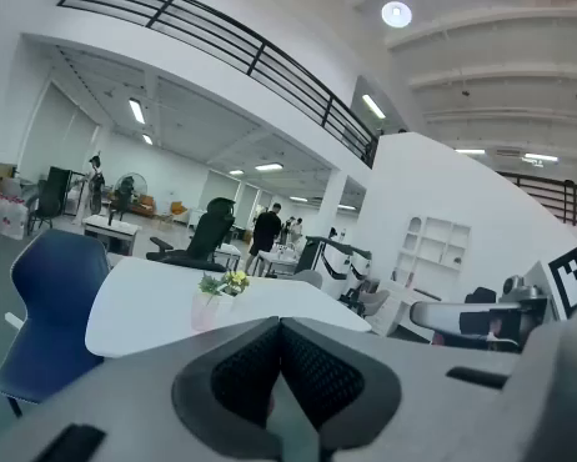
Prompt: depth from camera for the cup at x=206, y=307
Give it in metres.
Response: approx. 0.50 m

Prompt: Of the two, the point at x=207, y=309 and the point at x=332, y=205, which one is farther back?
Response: the point at x=332, y=205

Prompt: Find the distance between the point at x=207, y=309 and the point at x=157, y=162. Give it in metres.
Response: approx. 5.75 m

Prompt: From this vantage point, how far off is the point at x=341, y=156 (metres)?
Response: approx. 3.19 m

